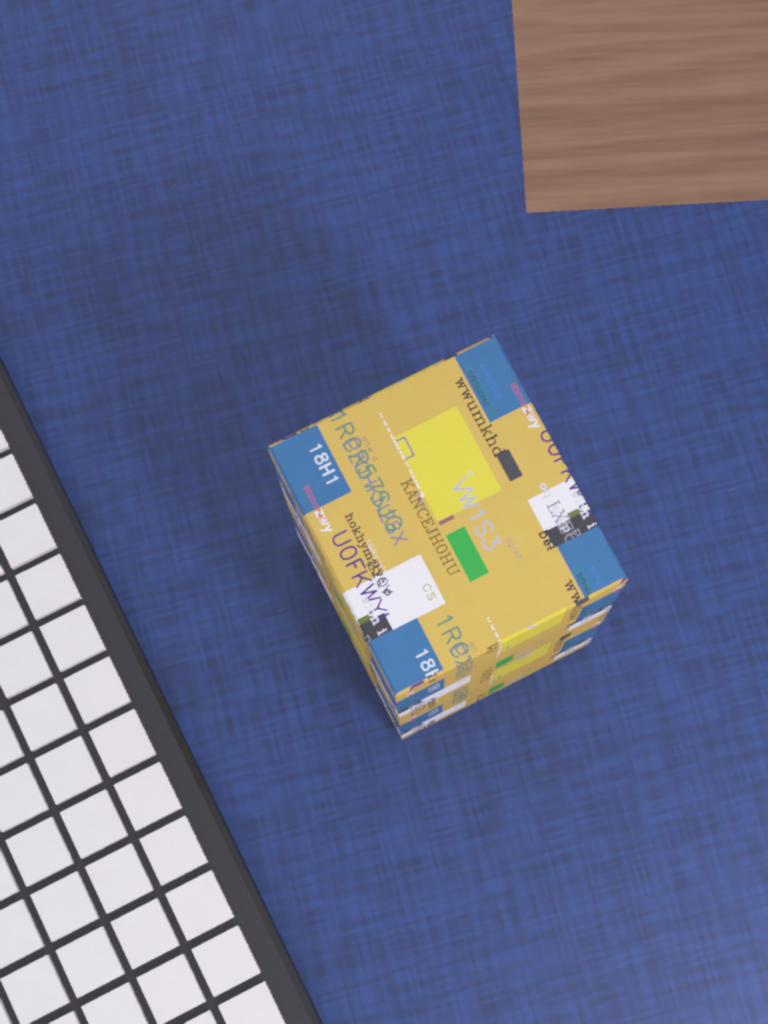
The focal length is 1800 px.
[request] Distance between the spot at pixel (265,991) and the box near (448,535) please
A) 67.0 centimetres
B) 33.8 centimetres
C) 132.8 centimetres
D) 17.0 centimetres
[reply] D
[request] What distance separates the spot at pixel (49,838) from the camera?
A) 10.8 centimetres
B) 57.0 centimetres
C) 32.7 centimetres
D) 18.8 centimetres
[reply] B
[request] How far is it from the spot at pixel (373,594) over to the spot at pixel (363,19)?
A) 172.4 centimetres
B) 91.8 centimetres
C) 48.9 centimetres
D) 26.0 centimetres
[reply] D
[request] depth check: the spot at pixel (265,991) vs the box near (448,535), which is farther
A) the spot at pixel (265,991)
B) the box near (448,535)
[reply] A
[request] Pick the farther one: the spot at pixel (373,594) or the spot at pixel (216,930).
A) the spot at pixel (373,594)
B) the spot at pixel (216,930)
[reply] B
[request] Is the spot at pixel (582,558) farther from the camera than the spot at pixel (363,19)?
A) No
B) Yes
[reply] A
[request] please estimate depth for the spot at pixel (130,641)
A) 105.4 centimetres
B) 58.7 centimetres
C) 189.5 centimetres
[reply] B
